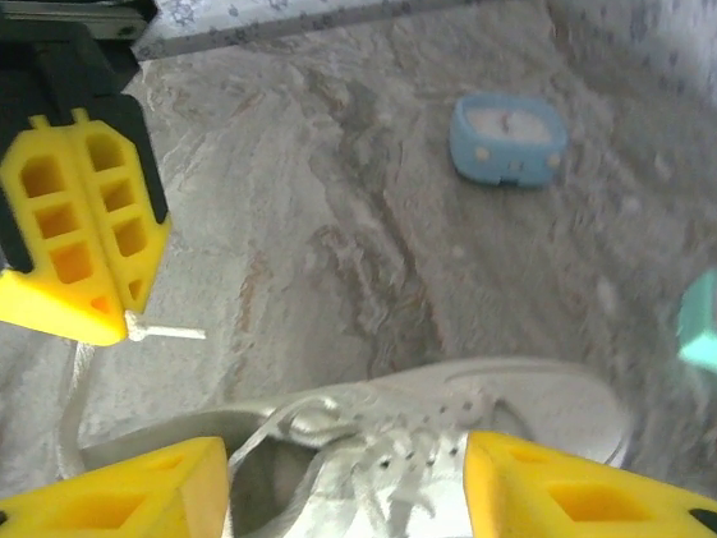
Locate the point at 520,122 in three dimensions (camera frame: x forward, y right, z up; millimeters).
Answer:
(450, 145, 131)

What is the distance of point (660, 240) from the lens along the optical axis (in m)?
0.417

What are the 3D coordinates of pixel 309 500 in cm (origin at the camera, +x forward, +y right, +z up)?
(18.8, -1.9, -8.8)

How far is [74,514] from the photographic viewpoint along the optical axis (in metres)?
0.068

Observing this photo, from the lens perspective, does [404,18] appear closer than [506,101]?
No

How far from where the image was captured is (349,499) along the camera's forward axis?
191 millimetres

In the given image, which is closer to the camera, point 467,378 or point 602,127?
point 467,378

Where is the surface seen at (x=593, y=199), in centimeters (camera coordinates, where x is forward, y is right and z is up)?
(44.2, 20.5, 6.0)

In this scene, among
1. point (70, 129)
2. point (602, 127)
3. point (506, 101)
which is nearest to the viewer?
point (70, 129)

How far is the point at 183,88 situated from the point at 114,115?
1.350 ft

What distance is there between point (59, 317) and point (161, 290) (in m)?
0.232

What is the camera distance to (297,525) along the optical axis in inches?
7.38

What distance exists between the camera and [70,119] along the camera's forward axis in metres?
0.129

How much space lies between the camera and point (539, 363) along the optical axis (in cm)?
29.5

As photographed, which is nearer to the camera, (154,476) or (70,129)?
(154,476)

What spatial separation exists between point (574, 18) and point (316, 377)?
594 millimetres

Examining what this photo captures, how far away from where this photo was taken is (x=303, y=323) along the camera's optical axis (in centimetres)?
34.8

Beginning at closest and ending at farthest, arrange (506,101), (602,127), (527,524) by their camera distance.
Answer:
(527,524) → (506,101) → (602,127)

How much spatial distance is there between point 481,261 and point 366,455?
231 millimetres

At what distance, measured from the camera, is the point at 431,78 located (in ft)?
1.783

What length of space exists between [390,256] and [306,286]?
71 mm

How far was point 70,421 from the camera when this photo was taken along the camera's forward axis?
0.960 ft

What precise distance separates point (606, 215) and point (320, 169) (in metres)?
0.250
